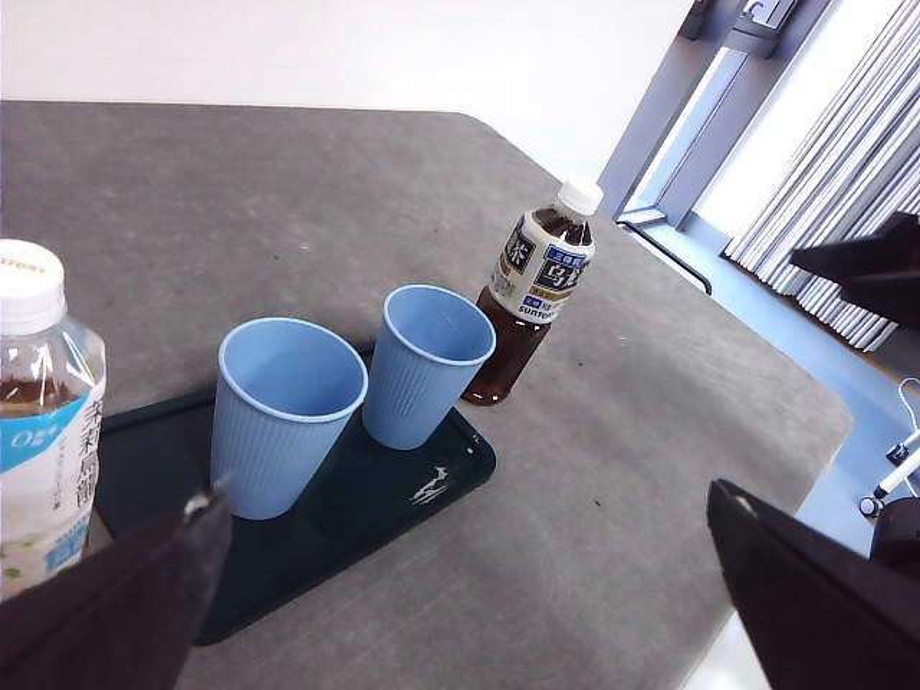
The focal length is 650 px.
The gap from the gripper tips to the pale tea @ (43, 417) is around 0.175 meters.
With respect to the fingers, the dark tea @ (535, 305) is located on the right.
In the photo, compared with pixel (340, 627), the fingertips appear higher.
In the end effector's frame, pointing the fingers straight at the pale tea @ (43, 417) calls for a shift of 0.145 meters to the left and 0.029 meters down.
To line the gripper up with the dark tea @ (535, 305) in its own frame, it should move 0.050 meters to the right and 0.080 meters down.
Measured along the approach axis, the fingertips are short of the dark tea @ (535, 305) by 0.393 meters.
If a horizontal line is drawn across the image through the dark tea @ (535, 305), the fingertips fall below it.
